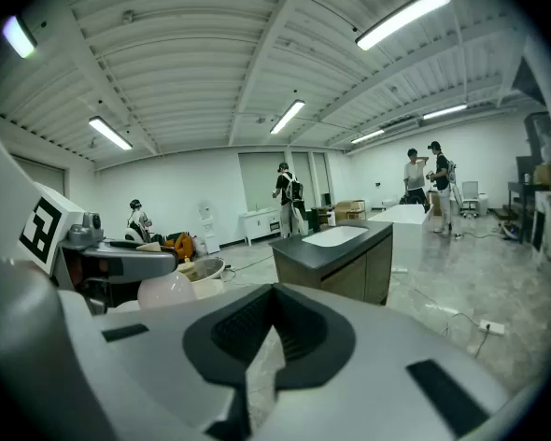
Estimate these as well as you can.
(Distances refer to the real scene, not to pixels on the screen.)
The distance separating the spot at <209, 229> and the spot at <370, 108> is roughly 4.78 metres.
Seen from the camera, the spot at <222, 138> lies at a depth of 3.13 metres.
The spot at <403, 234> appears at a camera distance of 1.22 metres.
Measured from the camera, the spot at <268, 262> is 2.27 metres away.
